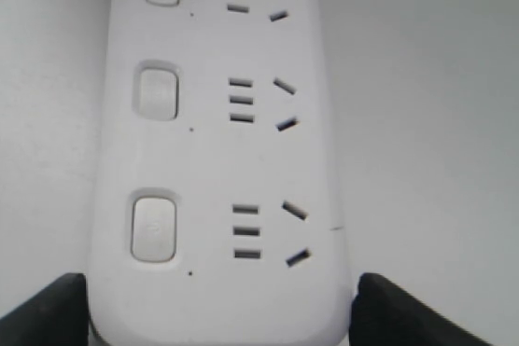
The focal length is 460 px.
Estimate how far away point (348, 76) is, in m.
0.187
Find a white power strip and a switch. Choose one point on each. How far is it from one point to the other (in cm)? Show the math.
White power strip: pixel (218, 265), depth ~ 10.6 cm
Switch: pixel (155, 214), depth ~ 10.8 cm
Difference in the image plane ~ 1.9 cm
Depth difference = 10.8 - 10.6 = 0.2 cm
Distance = sqrt(difference in the image plane**2 + depth difference**2) = sqrt(1.9**2 + 0.2**2) = 1.9 cm
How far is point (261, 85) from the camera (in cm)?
12.5
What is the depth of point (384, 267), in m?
0.159
